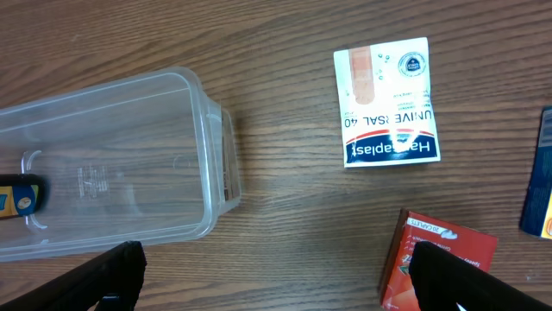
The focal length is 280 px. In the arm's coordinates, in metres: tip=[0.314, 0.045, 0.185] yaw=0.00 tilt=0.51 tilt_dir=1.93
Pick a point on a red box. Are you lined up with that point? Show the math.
Red box: pixel (468, 243)
Spot straight below the gripper: (310, 196)
Error right in the picture: about 0.131 m
Error up in the picture: about -0.030 m
Picture right, in the arm's axes = (cos(yaw), sin(yaw)) = (cos(0.00), sin(0.00)) = (1.000, 0.000)
Picture up, in the arm's axes = (-sin(yaw), cos(yaw)) = (0.000, 1.000)
Move = error right * picture right + error up * picture up = 0.131 * (1.000, 0.000) + (-0.030) * (0.000, 1.000) = (0.131, -0.030) m
Target = tip + move = (0.314, 0.045) + (0.131, -0.030) = (0.445, 0.015) m
Length of the move = sqrt(0.131^2 + (-0.030)^2) = 0.134 m
Lined up (within 0.02 m)? 0.134 >= 0.02, so no
